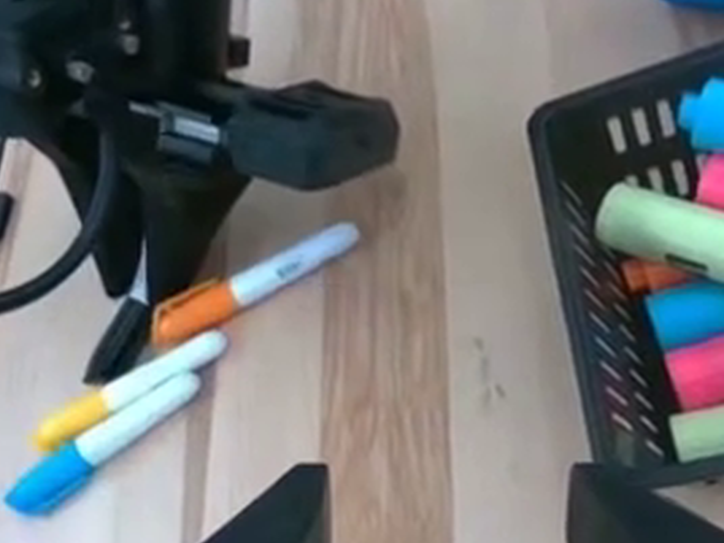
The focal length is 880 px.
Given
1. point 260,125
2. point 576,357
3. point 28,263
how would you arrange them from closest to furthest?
1. point 576,357
2. point 260,125
3. point 28,263

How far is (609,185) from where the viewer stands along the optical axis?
25.4 cm

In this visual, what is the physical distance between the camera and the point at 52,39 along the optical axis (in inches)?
9.61

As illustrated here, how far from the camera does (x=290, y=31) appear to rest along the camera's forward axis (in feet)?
1.297

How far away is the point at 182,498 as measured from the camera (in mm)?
301

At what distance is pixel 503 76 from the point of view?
33.0 centimetres

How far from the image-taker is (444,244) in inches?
12.02

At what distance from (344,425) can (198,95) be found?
11.8cm

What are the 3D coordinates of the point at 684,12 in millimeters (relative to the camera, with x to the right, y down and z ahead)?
(111, -89, 308)

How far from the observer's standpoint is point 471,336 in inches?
11.14

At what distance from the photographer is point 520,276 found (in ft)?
0.937

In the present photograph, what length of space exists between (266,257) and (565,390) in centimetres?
13.1

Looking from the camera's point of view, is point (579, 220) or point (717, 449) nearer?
point (717, 449)

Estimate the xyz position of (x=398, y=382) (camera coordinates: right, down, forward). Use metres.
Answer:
(0.012, 0.037, 0.286)

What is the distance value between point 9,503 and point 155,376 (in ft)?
0.237

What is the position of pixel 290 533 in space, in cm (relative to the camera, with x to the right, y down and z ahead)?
(-0.7, 2.5, 8.2)

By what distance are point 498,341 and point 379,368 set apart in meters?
0.041

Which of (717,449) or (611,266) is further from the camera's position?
(611,266)

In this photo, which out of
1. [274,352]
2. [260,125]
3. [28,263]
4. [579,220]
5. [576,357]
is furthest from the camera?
[28,263]

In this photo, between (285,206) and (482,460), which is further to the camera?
(285,206)

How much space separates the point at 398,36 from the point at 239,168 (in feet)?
0.391

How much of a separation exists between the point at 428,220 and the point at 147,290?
11.4 centimetres

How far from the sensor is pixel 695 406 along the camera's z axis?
22.9cm
